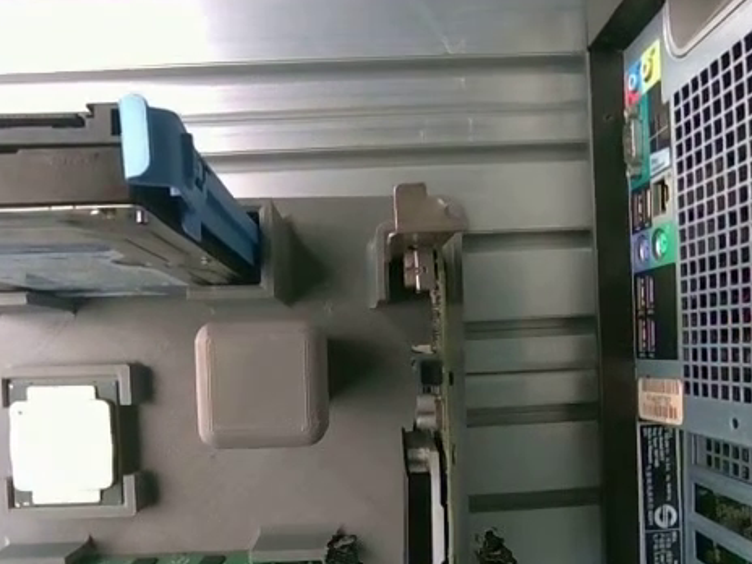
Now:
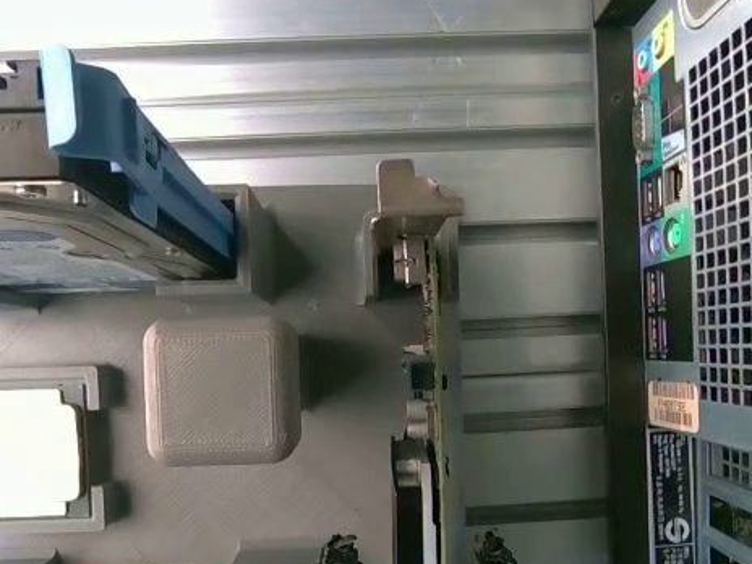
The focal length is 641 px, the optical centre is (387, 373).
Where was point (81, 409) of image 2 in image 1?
[114, 404]
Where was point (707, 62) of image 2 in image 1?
[689, 88]
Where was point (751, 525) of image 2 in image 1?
[733, 511]
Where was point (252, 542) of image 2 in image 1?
[271, 527]
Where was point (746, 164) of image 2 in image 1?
[723, 182]
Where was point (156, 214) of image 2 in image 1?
[200, 229]
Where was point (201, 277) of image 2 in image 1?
[228, 283]
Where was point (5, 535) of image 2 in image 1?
[44, 520]
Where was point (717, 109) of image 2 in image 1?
[698, 131]
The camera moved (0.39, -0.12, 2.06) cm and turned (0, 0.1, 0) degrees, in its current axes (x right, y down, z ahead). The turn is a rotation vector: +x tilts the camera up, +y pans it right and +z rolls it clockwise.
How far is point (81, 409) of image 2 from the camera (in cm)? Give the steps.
Same point in image 1: (114, 404)
Lens distortion: small
Corrected for the turn = (114, 404) rotated by (0, -0.1, 0) degrees = (113, 404)
Parallax in x = 113 - 81 = 32 px
Pixels from centre = 113 - 387 = -274 px
Depth = (focal length * move right - pixels from centre * move ahead) / parallax = (641 * 0.39 - (-274) * 2.06) / 32 = (249.99 - (-564.44)) / 32 = 814.43 / 32 = 25.5 cm
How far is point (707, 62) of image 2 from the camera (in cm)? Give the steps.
Same point in image 1: (689, 88)
Lens distortion: small
Corrected for the turn = (689, 88) rotated by (0, -0.1, 0) degrees = (688, 88)
Parallax in y = 88 - 62 = 26 px
Pixels from centre = 88 - 373 = -285 px
Depth = (focal length * move down - pixels from centre * move ahead) / parallax = (641 * (-0.12) - (-285) * 2.06) / 26 = (-76.92 - (-587.1)) / 26 = 510.18 / 26 = 19.6 cm
